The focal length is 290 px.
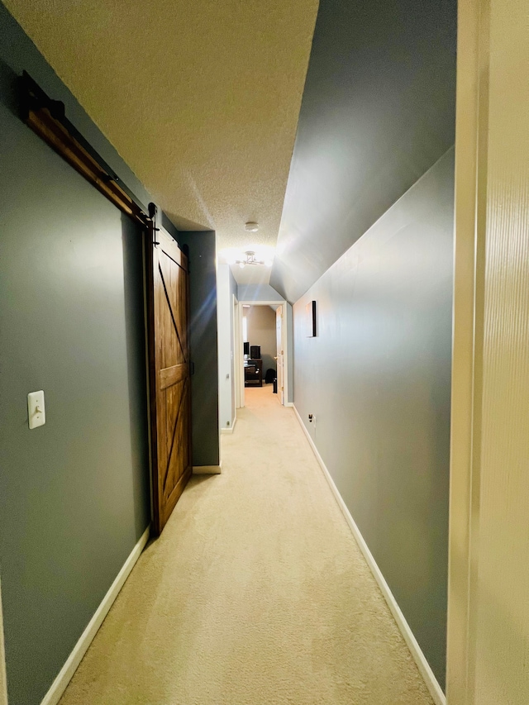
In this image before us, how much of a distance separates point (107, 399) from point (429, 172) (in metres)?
1.75

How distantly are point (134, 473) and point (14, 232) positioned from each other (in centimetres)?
141

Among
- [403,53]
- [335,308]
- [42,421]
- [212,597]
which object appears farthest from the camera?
[335,308]

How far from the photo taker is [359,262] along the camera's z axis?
1.89 metres

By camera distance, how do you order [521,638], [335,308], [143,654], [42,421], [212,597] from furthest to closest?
[335,308] > [212,597] > [143,654] > [42,421] > [521,638]

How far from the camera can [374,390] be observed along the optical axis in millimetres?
1657

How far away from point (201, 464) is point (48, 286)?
2336 mm

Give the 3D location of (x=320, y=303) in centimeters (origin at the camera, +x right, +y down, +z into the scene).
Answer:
(60, -53, 314)

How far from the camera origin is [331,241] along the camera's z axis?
224 centimetres

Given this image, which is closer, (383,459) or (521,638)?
(521,638)

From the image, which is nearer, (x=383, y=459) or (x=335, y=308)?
(x=383, y=459)

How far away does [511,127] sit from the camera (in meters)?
0.41

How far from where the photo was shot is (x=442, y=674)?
1030 mm

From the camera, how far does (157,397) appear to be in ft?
6.42

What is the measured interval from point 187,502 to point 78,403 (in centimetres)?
158

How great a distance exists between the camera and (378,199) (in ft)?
4.80

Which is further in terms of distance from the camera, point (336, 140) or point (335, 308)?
point (335, 308)

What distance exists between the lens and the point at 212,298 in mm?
2887

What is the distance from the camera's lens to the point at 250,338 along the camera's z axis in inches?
373

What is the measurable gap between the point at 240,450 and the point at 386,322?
106 inches

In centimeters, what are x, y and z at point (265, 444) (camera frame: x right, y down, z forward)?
(2, 121, 383)

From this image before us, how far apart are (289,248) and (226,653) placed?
303 centimetres

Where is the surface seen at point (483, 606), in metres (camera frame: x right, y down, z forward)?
(0.36, 0.41, 0.47)
